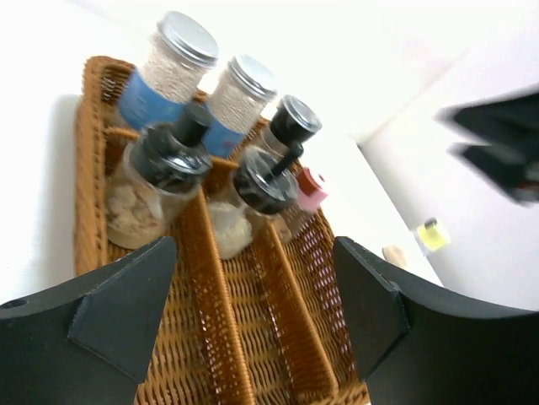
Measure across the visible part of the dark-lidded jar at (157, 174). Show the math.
Actual size ~ 6.3 cm
Edge pixels: (126, 148), (189, 201)
Size in the image = sqrt((189 - 126)**2 + (201 - 148)**2) = 82 px
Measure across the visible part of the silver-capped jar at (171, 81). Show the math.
Actual size ~ 5.4 cm
Edge pixels: (140, 65), (193, 93)
Size in the image = sqrt((193 - 140)**2 + (93 - 65)**2) = 60 px
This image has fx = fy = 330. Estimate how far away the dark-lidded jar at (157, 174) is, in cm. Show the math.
Depth = focal length * actual size / size in the image = 330 * 6.3 / 82 = 25.4 cm
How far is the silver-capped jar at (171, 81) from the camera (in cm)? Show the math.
Depth = focal length * actual size / size in the image = 330 * 5.4 / 60 = 29.7 cm
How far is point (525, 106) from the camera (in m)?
0.255
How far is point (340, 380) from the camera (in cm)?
34.9
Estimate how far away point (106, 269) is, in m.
0.102
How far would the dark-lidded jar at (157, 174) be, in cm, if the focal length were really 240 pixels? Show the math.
Depth = focal length * actual size / size in the image = 240 * 6.3 / 82 = 18.4 cm
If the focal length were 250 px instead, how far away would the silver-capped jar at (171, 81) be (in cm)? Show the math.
Depth = focal length * actual size / size in the image = 250 * 5.4 / 60 = 22.5 cm
